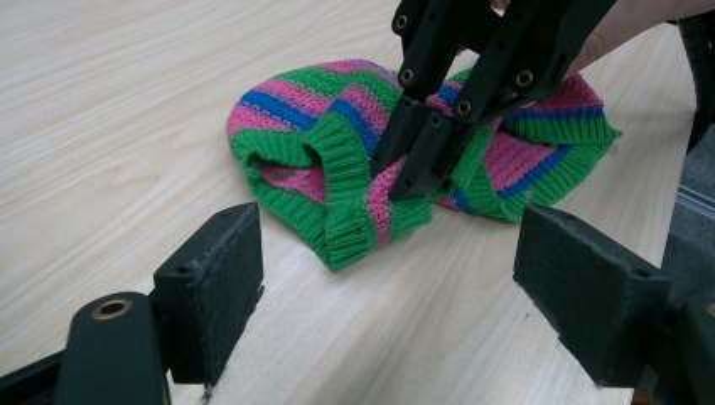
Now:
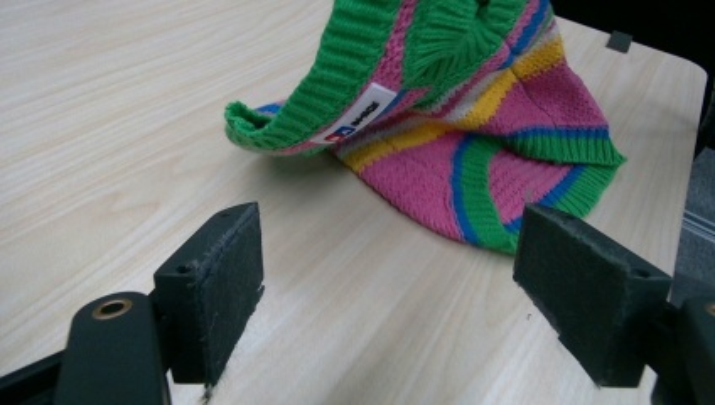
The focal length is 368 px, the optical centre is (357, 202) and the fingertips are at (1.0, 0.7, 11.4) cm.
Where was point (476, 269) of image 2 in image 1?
[470, 234]
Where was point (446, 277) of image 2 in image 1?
[439, 243]
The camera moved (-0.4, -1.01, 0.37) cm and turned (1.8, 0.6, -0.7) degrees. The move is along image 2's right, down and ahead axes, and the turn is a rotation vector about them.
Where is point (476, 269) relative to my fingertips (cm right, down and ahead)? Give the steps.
In image 1: (470, 234)
Lens distortion: small
Corrected for the turn = (470, 234) rotated by (-1.8, -0.6, 0.7) degrees = (466, 247)
Shift in y = 247 - 269 = -22 px
Pixels from centre = 247 - 202 = 45 px
Depth = (focal length * move down - pixels from centre * move ahead) / shift = (368 * (-1.01) - 45 * 0.37) / (-22) = (-371.68 - 16.65) / (-22) = -388.33 / (-22) = 17.7 cm
Right of the camera = (x - centre x) * depth / focal length = (476 - 357) * 17.7 / 368 = 5.7 cm
Down from the camera = (y - centre y) * depth / focal length = (269 - 202) * 17.7 / 368 = 3.2 cm
Offset = (right, down, depth) - fingertips = (5.7, 3.2, 17.7) - (1.0, 0.7, 11.4) = (4.7, 2.5, 6.3) cm
Would closing now pinch that exact spot? no
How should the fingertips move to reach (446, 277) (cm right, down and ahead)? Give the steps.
In image 1: (439, 243)
Lens distortion: small
Corrected for the turn = (439, 243) rotated by (-1.8, -0.6, 0.7) degrees = (435, 256)
Shift in y = 256 - 277 = -21 px
Pixels from centre = 256 - 202 = 54 px
Depth = (focal length * move down - pixels from centre * move ahead) / shift = (368 * (-1.01) - 54 * 0.37) / (-21) = (-371.68 - 19.98) / (-21) = -391.66 / (-21) = 18.7 cm
Right of the camera = (x - centre x) * depth / focal length = (446 - 357) * 18.7 / 368 = 4.5 cm
Down from the camera = (y - centre y) * depth / focal length = (277 - 202) * 18.7 / 368 = 3.8 cm
Offset = (right, down, depth) - fingertips = (4.5, 3.8, 18.7) - (1.0, 0.7, 11.4) = (3.5, 3.1, 7.3) cm
Would closing now pinch that exact spot? no
